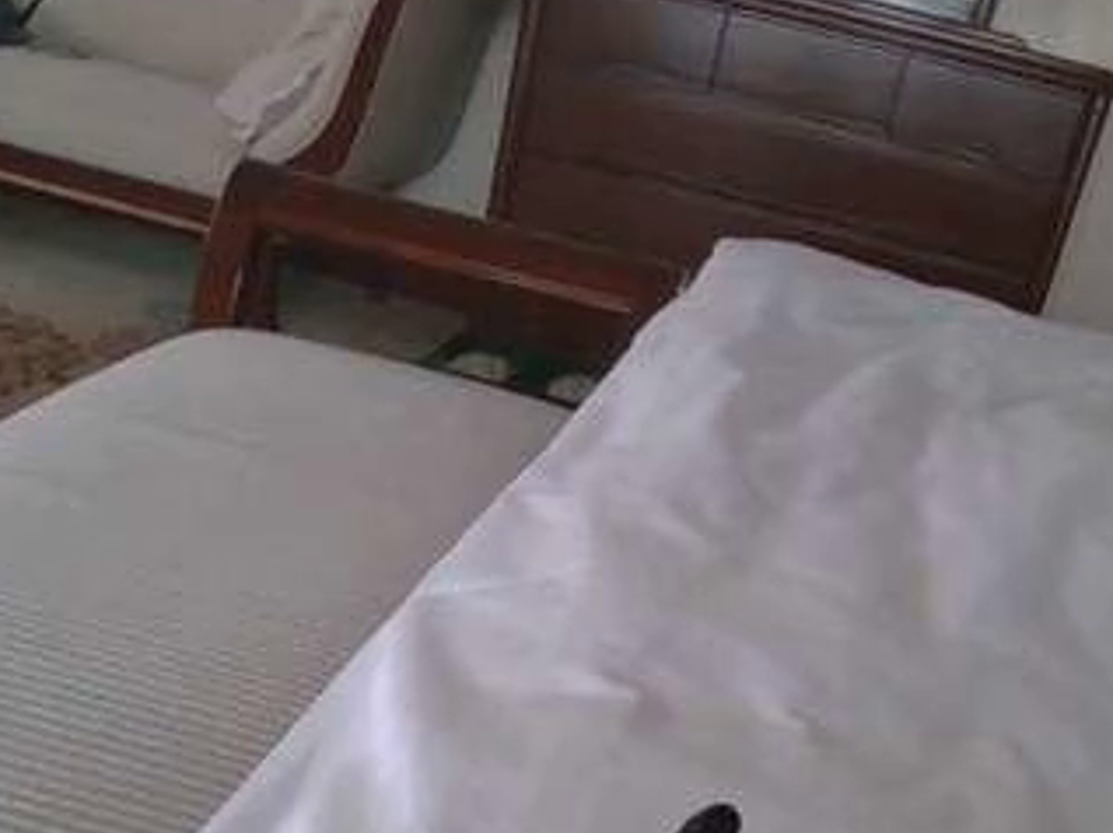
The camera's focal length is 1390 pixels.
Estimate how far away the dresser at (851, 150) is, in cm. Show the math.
Physical size: about 113.6 cm
Opposite edges: (517, 74), (1077, 202)
Apparent size = sqrt((1077 - 517)^2 + (202 - 74)^2) = 574 px
Distance = focal length * physical size / apparent size = 1390 * 113.6 / 574 = 275.1 cm
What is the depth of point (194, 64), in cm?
314.0
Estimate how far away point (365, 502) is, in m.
1.027
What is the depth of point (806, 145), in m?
2.733
